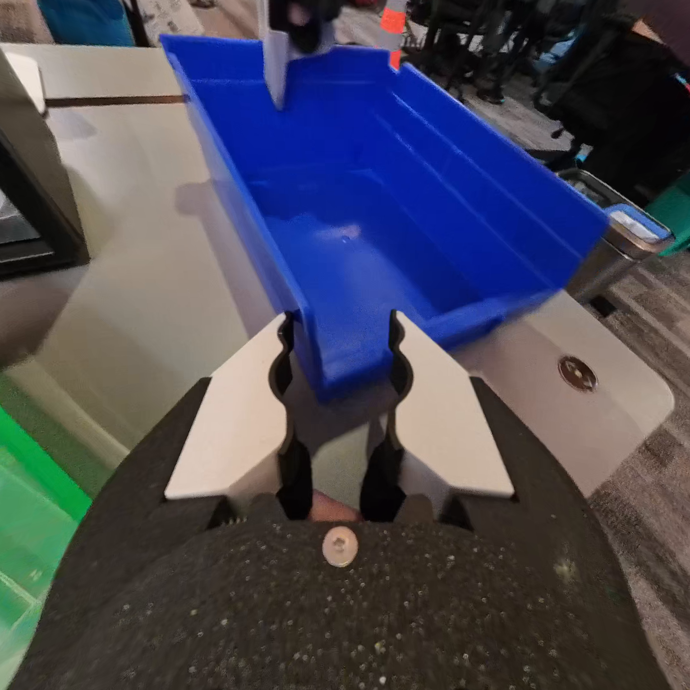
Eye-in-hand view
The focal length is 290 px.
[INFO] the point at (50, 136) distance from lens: 0.25 m
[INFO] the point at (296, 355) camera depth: 0.20 m
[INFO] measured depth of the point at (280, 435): 0.07 m
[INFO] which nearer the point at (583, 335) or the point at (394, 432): the point at (394, 432)
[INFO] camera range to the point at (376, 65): 0.29 m
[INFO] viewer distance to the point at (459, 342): 0.21 m
